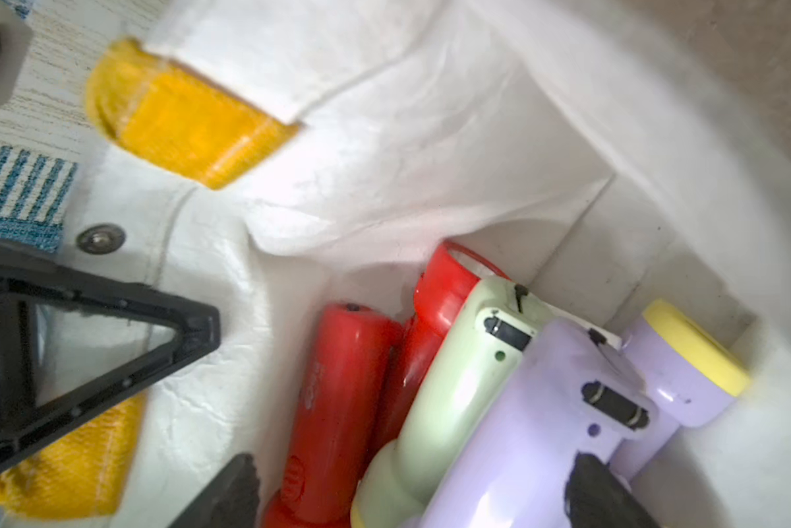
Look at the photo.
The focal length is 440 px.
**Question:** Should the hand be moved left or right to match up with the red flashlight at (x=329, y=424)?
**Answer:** Easy: left.

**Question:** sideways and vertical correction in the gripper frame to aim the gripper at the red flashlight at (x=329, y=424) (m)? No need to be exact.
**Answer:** Go 0.04 m to the left and 0.07 m down.

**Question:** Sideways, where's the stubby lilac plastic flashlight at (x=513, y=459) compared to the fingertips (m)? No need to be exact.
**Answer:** Should be 0.03 m to the right.

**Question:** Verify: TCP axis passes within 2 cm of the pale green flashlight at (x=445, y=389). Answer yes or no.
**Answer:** no

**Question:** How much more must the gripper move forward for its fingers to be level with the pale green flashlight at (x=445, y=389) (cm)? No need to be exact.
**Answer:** That'd be 7 cm.

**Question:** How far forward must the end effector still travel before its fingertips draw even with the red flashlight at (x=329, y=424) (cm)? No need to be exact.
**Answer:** About 8 cm along the axis.

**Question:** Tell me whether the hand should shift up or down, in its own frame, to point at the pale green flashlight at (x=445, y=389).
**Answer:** Move down.

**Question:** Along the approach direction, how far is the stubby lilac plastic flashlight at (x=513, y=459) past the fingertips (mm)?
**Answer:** 27 mm.

